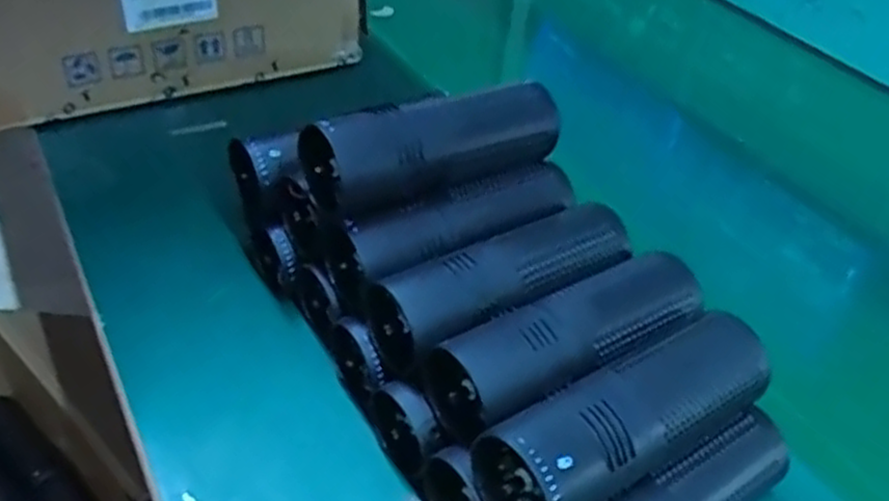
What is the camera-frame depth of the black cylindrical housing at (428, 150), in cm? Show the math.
Edge pixels: (305, 175), (560, 121)
Physical size parallel to the image plane ≈ 16.2 cm
Size in pixels = √((560 - 305)² + (175 - 121)²) = 261 px
Focal length ≈ 820 px
Depth = focal length · physical size / size in pixels = 820 · 16.2 / 261 = 50.9 cm
